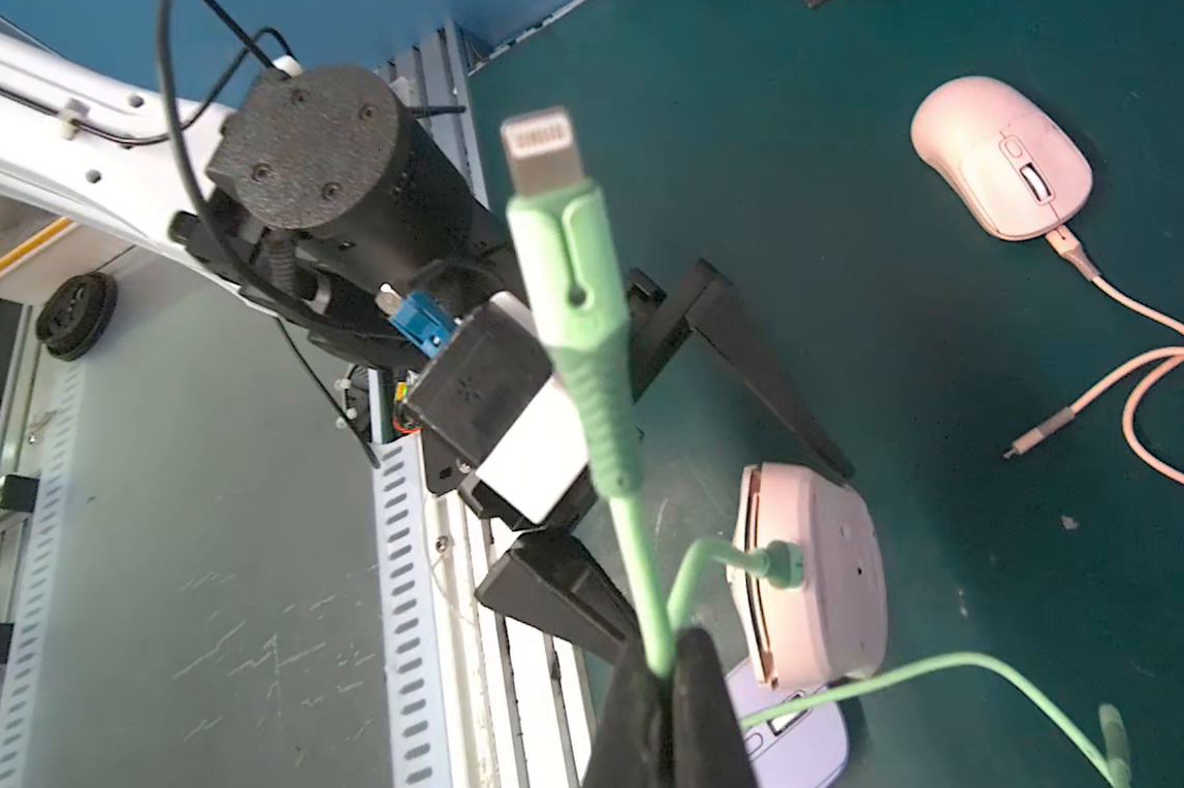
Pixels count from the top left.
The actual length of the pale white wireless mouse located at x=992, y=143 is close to 4.0 inches.
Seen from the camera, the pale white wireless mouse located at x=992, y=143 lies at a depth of 15.1 inches.
